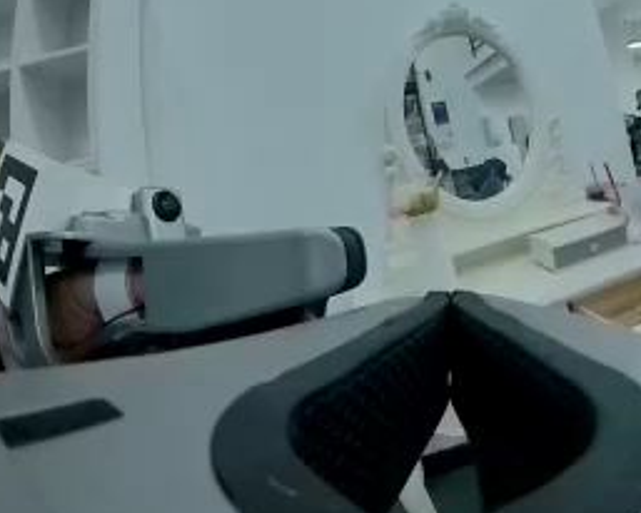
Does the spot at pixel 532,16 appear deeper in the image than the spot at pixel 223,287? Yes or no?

yes

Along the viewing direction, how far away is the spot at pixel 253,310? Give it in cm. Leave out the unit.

14.1

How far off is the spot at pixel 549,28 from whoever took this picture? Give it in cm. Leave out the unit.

97.8

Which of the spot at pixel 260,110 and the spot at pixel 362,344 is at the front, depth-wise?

spot at pixel 362,344

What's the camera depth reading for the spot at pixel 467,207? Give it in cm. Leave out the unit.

113.1

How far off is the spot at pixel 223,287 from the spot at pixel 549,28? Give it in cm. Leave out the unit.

140.8

